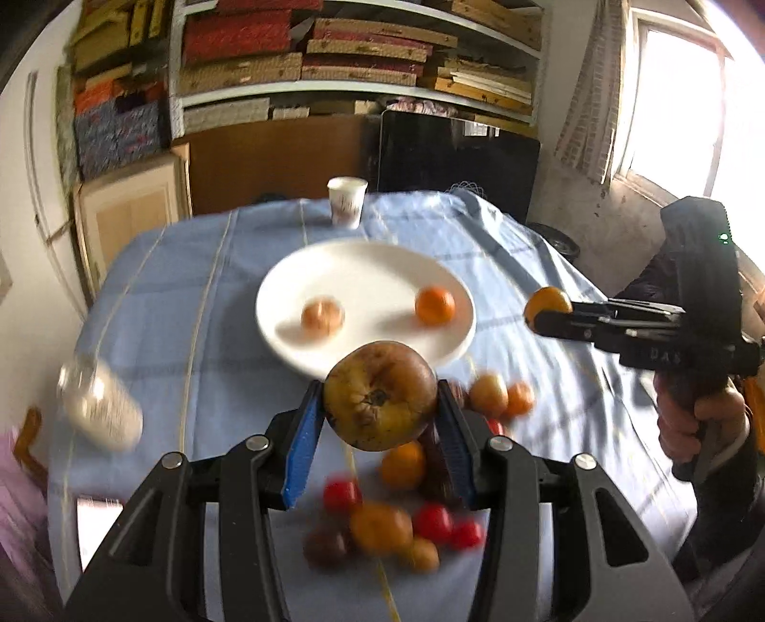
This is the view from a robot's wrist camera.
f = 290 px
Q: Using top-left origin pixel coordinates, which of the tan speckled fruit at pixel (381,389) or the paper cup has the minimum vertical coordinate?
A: the paper cup
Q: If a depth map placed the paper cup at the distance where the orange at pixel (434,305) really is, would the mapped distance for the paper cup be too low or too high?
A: too low
